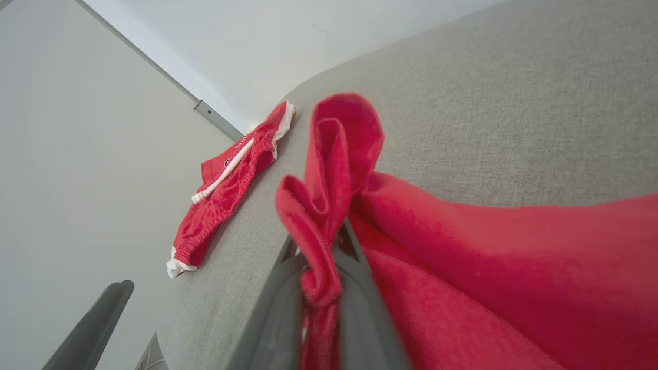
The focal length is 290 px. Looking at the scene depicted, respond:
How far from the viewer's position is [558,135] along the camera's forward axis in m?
0.15

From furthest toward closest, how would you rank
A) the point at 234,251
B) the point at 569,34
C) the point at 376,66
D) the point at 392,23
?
the point at 392,23 > the point at 376,66 > the point at 234,251 > the point at 569,34

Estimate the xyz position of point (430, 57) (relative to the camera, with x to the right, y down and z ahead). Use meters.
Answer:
(0.101, -0.127, 0.285)

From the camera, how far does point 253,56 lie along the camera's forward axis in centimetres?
76.7

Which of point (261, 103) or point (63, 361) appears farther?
point (261, 103)

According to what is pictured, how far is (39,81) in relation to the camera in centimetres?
73.1

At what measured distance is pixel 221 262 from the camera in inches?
12.49

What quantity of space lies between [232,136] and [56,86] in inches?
19.82

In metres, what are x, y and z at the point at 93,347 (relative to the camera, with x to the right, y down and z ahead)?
(-0.141, 0.097, 0.168)

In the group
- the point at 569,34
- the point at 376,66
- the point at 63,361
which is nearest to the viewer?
the point at 63,361

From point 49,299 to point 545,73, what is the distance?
107.3 centimetres

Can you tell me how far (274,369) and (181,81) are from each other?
1108mm

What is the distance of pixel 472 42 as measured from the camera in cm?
25.8

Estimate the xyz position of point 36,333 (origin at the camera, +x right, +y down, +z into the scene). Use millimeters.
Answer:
(-738, 375, 693)

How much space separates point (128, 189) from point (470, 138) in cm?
96.9

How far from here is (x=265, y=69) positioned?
788mm

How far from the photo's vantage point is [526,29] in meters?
0.23

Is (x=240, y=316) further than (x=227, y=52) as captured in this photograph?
No

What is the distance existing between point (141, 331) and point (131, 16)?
950mm

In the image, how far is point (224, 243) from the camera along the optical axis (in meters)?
0.34

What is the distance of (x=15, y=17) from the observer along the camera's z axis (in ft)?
2.30

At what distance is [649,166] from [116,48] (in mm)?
1155

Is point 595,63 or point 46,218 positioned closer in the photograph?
point 595,63
